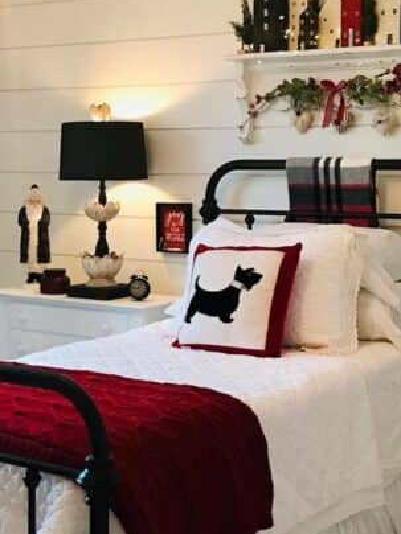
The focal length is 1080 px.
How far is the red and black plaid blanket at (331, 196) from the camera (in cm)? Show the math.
Edge pixels: (287, 192), (376, 192)
Actual span ≈ 33.7 cm
Span in pixels = 376 - 287 = 89 px
Distance from the camera = focal length · actual span / span in pixels = 1080 · 33.7 / 89 = 408.9 cm
